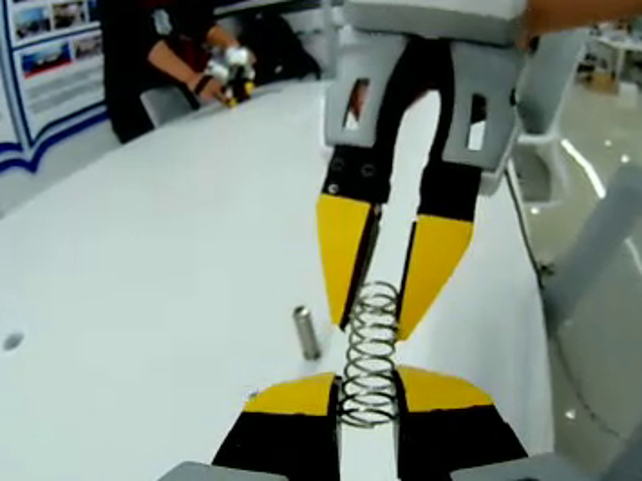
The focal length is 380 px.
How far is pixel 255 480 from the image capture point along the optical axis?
6.1 cm

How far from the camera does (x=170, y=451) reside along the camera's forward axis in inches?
10.49

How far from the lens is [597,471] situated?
0.199 m

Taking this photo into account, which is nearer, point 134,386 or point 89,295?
point 134,386

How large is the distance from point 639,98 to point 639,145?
71.33 inches

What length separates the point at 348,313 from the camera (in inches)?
5.45

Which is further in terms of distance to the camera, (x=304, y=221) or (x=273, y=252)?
(x=304, y=221)

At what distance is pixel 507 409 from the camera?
0.256 metres

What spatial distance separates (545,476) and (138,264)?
557mm

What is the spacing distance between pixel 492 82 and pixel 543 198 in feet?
3.489

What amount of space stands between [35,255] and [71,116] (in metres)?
1.897

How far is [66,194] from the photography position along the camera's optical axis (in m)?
0.845

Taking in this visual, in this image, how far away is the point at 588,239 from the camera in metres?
0.302

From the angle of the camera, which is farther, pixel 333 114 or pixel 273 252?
pixel 273 252

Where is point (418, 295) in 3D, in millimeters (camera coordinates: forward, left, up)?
(131, -34, -20)

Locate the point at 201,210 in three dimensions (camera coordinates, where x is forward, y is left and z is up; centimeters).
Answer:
(63.8, 20.6, 4.8)

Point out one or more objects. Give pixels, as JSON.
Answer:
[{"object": "spring", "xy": [371, 349]}]

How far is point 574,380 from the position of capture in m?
0.270
